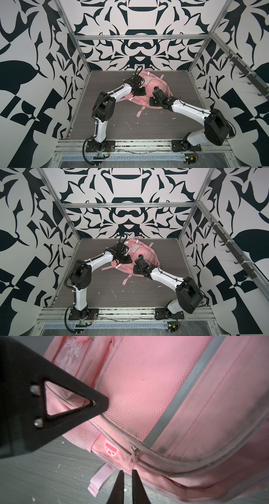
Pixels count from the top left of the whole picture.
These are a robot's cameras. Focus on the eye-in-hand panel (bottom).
Q: Does the end effector need a leftward or rightward shift to align with the loose pink strap at pixel x=100, y=475?
A: Left.
Q: How far forward until the jaws are level with the loose pink strap at pixel x=100, y=475 (cm)? A rough figure will do.
A: 7 cm.
